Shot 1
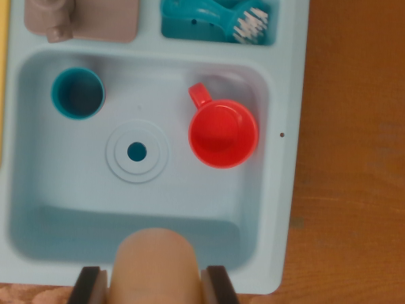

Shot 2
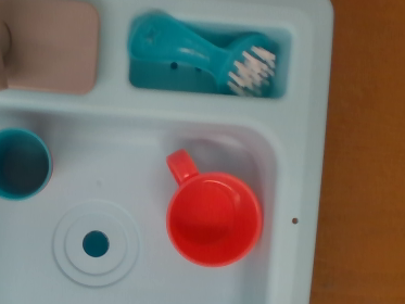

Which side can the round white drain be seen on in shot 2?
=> Left.
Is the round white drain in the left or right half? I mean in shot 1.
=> Left.
